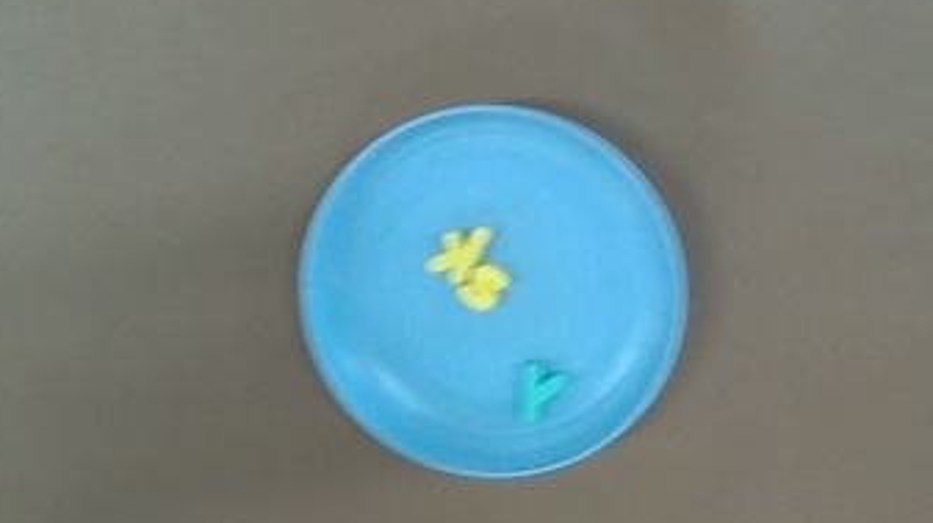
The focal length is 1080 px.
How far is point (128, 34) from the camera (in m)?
0.540
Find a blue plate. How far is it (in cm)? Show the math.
Position in the image: (405, 211)
Opposite edges: (300, 291), (687, 291)
Apparent span = 687 - 300 = 387 px
Actual span ~ 19.9 cm
Distance = focal length * actual span / apparent span = 1080 * 19.9 / 387 = 55.5 cm
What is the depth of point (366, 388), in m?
0.586
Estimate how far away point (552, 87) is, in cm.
53.7
